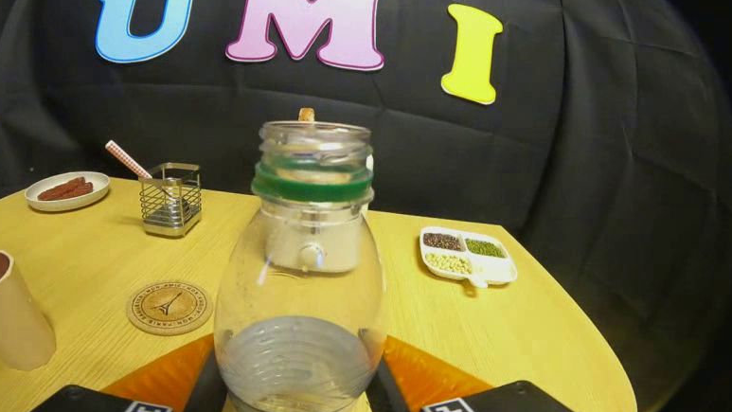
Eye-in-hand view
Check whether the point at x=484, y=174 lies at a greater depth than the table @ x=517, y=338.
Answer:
yes
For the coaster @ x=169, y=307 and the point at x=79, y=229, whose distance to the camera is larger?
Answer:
point at x=79, y=229
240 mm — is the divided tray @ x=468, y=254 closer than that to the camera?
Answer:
no
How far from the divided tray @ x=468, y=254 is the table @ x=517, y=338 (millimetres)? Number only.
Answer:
185
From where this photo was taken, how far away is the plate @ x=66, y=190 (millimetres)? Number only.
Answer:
418
